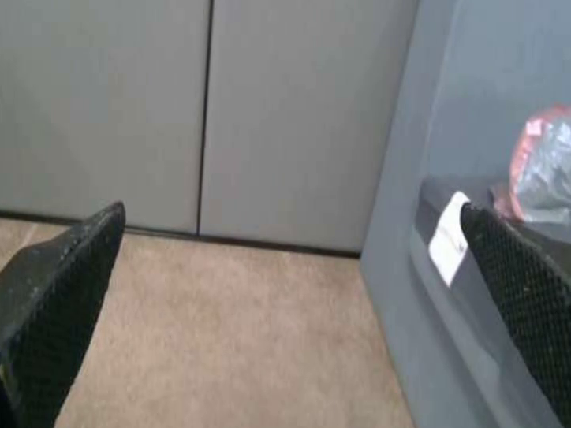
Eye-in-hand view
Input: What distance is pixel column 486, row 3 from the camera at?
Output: 58.3 centimeters
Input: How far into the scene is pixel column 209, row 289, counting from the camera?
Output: 82.5 centimeters
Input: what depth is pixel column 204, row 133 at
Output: 81.7 centimeters
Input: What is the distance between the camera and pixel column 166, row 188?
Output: 86.4 centimeters
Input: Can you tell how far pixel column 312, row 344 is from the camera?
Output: 77.7 centimeters
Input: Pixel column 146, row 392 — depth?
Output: 61.5 centimeters
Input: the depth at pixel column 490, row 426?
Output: 43.2 centimeters
